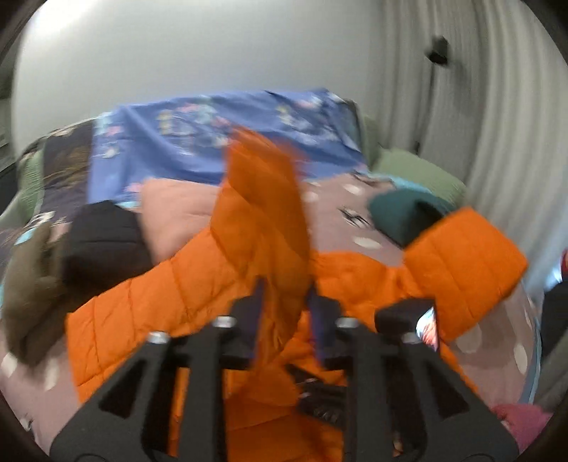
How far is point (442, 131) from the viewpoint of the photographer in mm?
908

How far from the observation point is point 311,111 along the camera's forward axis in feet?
3.476

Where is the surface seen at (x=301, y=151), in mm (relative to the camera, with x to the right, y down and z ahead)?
(93, -373, 1062)

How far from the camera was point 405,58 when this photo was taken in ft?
3.033

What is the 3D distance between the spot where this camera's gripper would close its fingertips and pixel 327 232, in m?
0.473

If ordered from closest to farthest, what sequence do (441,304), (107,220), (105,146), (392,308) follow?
(392,308) → (441,304) → (107,220) → (105,146)

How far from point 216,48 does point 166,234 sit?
120.7cm

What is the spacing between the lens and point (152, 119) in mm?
827

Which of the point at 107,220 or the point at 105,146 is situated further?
the point at 105,146

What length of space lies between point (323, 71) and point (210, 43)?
2.439ft

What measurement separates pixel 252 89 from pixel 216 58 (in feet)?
0.974

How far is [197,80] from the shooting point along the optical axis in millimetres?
936

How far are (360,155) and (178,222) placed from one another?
1168 millimetres

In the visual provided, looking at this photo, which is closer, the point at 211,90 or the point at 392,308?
the point at 392,308

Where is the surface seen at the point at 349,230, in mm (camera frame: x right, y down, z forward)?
(192, 14, 608)

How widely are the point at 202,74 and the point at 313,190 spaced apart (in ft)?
2.964

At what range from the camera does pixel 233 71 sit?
0.987m

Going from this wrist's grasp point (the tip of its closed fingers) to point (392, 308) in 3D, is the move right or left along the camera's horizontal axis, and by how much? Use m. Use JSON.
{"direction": "right", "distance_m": 0.072}

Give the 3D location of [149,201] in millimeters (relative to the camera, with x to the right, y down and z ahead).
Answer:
(-229, -42, 324)

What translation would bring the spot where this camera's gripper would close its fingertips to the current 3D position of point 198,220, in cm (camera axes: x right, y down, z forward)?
(-11.2, -4.2, 14.7)

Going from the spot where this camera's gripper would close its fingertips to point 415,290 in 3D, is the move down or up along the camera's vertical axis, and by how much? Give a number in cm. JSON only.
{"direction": "down", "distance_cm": 6.3}

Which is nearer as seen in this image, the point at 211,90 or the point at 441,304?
the point at 441,304

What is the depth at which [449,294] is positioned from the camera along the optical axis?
0.228m

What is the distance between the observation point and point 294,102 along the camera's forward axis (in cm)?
103.1

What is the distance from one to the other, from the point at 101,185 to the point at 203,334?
103.8cm

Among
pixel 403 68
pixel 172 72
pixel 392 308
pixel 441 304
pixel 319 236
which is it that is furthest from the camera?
pixel 403 68

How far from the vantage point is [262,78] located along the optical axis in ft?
3.492
